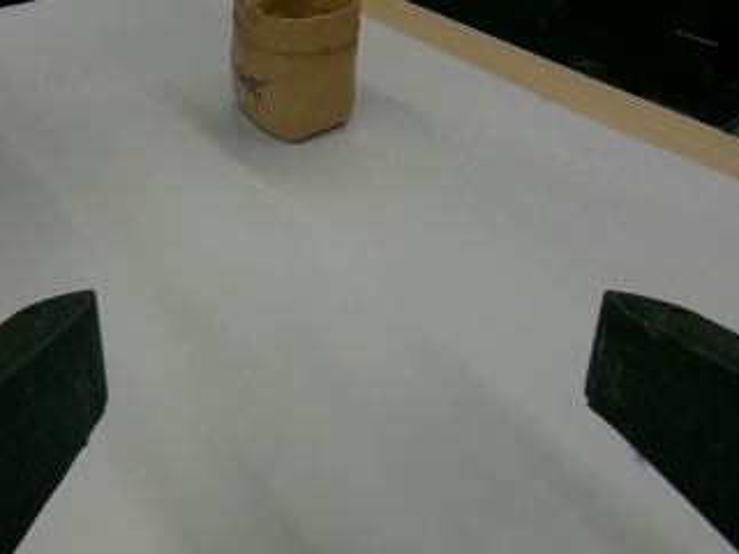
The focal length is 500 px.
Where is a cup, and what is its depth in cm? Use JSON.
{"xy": [296, 61], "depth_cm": 27.9}
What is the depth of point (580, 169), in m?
0.302
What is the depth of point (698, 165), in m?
0.305
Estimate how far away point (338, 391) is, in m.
0.201
